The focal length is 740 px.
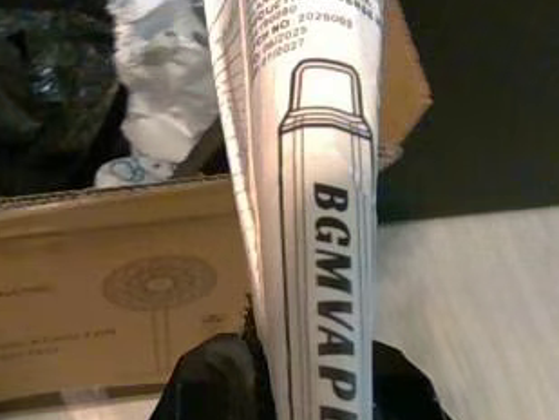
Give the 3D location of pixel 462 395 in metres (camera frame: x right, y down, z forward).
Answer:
(0.185, 0.189, 0.747)

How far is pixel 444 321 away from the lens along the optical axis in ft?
2.60

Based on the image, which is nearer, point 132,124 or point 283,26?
point 283,26

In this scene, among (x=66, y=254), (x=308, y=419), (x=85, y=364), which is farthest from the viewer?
(x=85, y=364)

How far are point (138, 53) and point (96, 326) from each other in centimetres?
22.9

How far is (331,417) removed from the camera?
63mm

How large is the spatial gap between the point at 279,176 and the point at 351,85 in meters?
0.01

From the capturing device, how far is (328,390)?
63 millimetres

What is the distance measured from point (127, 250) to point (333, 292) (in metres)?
0.43

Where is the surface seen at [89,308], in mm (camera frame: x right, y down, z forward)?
(-146, 75, 543)

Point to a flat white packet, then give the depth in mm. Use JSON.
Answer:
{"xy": [293, 78], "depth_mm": 70}

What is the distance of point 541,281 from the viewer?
2.738 feet

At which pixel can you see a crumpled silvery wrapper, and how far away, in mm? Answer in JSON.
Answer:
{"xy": [158, 17], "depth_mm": 459}

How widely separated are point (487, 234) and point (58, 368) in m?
0.51

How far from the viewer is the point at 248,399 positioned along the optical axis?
7.0cm

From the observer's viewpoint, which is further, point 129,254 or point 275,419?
point 129,254

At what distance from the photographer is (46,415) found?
2.269 feet

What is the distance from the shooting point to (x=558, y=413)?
0.75 metres

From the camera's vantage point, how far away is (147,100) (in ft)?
1.60
